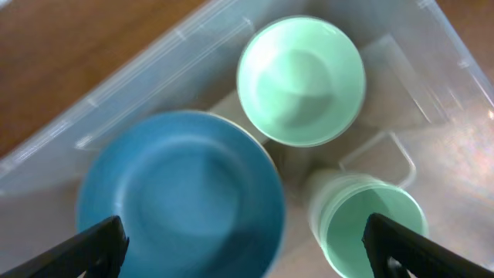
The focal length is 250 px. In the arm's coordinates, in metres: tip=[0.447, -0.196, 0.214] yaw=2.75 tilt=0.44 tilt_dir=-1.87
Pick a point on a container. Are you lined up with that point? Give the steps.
Container: pixel (415, 142)
Spot straight below the gripper: (253, 168)
Offset right in the image ≈ 0.199 m
Offset up in the image ≈ 0.028 m
Image right, in the arm's axes = (cos(yaw), sin(yaw)) = (cos(2.75), sin(2.75)) = (-0.924, 0.382)
Image up, in the arm's axes = (-sin(yaw), cos(yaw)) = (-0.382, -0.924)
Move = offset right × image right + offset up × image up = 0.199 × (-0.924, 0.382) + 0.028 × (-0.382, -0.924) = (-0.195, 0.050) m
New position = tip + move = (0.447, -0.196) + (-0.195, 0.050) = (0.252, -0.146) m
Length of the move = √((-0.195)² + 0.050²) = 0.201 m
Lined up (within 0.02 m)? 0.201 ≥ 0.02, so no
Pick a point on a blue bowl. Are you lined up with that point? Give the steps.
Blue bowl: pixel (182, 177)
Spot straight below the gripper: (253, 168)
Offset right in the image ≈ -0.083 m
Offset up in the image ≈ -0.016 m
Image right, in the arm's axes = (cos(yaw), sin(yaw)) = (cos(2.75), sin(2.75)) = (-0.924, 0.382)
Image up, in the arm's axes = (-sin(yaw), cos(yaw)) = (-0.382, -0.924)
Move = offset right × image right + offset up × image up = -0.083 × (-0.924, 0.382) + (-0.016) × (-0.382, -0.924) = (0.083, -0.017) m
New position = tip + move = (0.447, -0.196) + (0.083, -0.017) = (0.530, -0.213) m
Length of the move = √(0.083² + (-0.017)²) = 0.085 m
Lined up (within 0.02 m)? 0.085 ≥ 0.02, so no
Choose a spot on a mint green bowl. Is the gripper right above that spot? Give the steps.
Mint green bowl: pixel (301, 74)
Spot straight below the gripper: (253, 168)
Offset right in the image ≈ 0.052 m
Offset up in the image ≈ 0.104 m
Image right, in the arm's axes = (cos(yaw), sin(yaw)) = (cos(2.75), sin(2.75)) = (-0.924, 0.382)
Image up, in the arm's axes = (-sin(yaw), cos(yaw)) = (-0.382, -0.924)
Move = offset right × image right + offset up × image up = 0.052 × (-0.924, 0.382) + 0.104 × (-0.382, -0.924) = (-0.088, -0.076) m
New position = tip + move = (0.447, -0.196) + (-0.088, -0.076) = (0.359, -0.272) m
Length of the move = √((-0.088)² + (-0.076)²) = 0.116 m
Lined up (within 0.02 m)? 0.116 ≥ 0.02, so no
